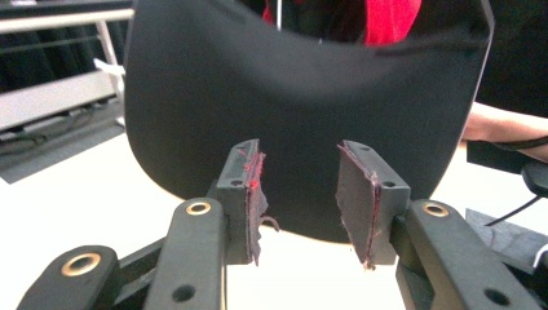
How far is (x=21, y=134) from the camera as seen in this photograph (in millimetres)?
1753

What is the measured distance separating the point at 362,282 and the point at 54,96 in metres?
1.802

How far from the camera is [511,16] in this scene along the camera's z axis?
3.254ft

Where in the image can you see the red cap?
[390, 20]

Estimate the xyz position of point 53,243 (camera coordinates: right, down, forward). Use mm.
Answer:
(-265, 106, 335)

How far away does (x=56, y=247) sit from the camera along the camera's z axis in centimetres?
33.0

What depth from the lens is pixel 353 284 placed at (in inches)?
11.56

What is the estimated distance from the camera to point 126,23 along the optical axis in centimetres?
212.5

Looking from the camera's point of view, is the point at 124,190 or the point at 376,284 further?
the point at 124,190

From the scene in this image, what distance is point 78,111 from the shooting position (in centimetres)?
203.4

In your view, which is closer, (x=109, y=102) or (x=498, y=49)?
(x=498, y=49)

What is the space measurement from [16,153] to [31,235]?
1.739 meters

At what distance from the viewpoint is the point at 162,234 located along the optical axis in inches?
13.75

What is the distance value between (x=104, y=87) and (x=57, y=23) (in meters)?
0.771

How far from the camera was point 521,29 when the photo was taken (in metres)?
0.994

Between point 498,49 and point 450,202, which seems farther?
point 498,49

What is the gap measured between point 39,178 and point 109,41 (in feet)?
4.762

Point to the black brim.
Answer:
(291, 84)

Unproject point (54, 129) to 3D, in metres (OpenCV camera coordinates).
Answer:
(-1.442, -0.169, 1.830)
